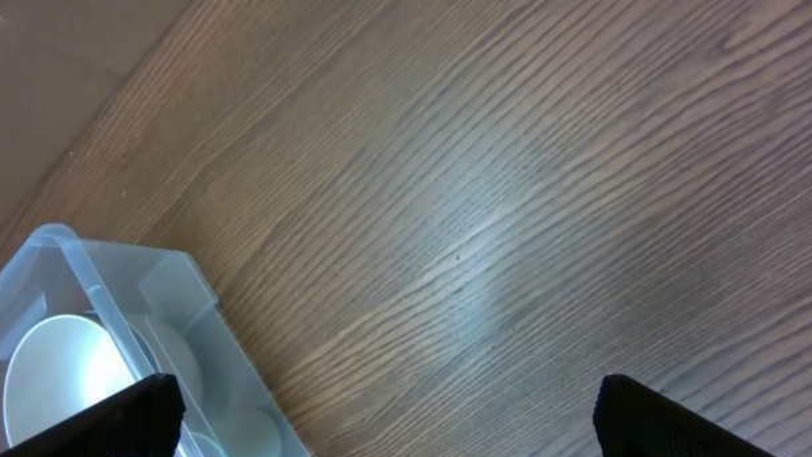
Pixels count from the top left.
How far is the container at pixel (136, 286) displaced sideways from the gripper fingers?
Answer:
21.1 cm to the left
How much farther forward along the approach axis is the container than the fingertips?
Answer:
24.6 cm
